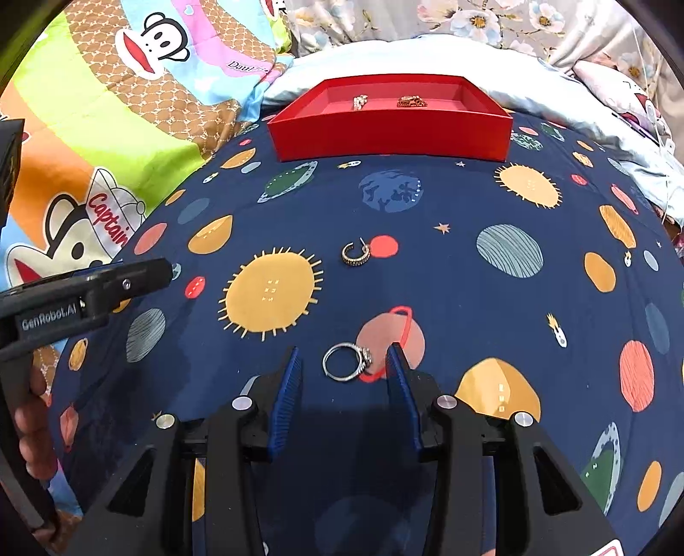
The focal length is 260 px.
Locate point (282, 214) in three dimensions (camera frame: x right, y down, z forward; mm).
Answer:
(-49, -59, 204)

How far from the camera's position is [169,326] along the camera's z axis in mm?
158

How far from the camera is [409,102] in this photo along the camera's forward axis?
325 mm

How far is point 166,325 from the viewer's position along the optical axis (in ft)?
0.521

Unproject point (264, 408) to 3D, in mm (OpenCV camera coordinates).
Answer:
(-25, 38, 76)

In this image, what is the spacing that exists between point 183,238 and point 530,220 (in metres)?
0.299

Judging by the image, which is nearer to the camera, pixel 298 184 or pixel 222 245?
pixel 222 245

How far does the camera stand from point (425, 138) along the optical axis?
0.691ft

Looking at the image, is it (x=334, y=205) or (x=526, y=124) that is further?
(x=526, y=124)

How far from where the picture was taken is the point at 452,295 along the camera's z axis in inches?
5.45

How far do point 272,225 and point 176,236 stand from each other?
11.2 cm

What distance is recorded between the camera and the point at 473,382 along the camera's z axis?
0.110 metres

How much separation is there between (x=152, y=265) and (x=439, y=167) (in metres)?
0.233

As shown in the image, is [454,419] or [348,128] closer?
[454,419]

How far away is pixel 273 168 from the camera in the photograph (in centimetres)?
25.8

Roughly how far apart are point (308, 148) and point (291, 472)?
0.885 ft

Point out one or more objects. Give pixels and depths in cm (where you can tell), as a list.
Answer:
- dark hoop earring (356, 254)
- red tray (385, 136): 21.8 cm
- stone (347, 362): 12.8 cm

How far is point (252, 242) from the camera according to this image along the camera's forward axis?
0.628 feet
